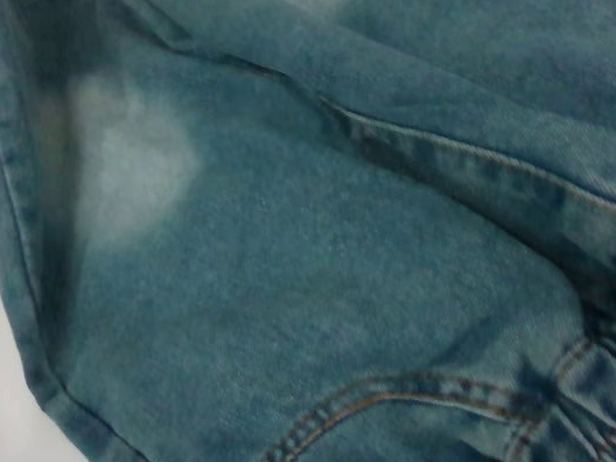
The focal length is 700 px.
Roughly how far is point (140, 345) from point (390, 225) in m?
0.12

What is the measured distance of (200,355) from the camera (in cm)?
29.8

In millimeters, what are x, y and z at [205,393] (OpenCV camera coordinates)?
(-42, 67, 287)

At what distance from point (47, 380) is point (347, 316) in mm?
152

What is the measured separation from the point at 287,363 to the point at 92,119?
0.636 feet

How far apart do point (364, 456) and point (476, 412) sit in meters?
0.04

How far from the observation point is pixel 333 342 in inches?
10.66

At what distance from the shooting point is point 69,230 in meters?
0.36

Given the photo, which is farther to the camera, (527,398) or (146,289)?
(146,289)

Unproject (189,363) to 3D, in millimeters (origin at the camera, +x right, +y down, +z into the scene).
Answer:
(-50, 56, 299)

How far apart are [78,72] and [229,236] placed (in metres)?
0.15

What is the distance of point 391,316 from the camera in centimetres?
26.4

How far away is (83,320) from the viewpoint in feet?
1.10

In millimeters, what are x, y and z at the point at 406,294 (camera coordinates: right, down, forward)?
(37, 24, 264)

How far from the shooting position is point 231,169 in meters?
0.33

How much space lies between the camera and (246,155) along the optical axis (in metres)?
0.33

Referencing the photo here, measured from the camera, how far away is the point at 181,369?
0.30 meters

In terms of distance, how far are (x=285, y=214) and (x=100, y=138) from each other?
0.13 meters

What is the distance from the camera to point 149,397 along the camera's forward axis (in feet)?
0.98
